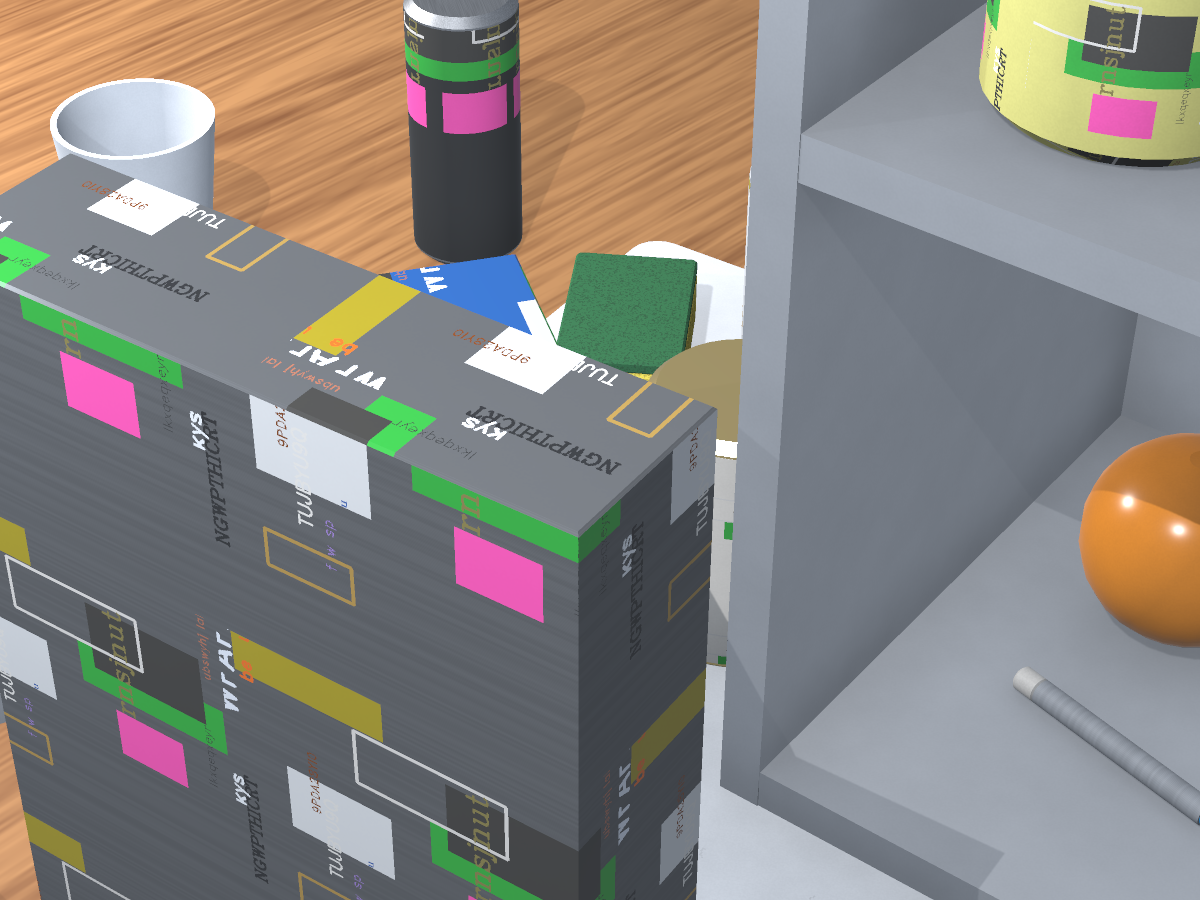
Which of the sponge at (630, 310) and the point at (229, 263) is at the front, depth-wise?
the point at (229, 263)

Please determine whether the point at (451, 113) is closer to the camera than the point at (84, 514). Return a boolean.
false

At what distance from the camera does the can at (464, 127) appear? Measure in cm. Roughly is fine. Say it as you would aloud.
one hundred twelve centimetres

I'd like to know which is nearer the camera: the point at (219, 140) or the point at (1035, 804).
the point at (1035, 804)

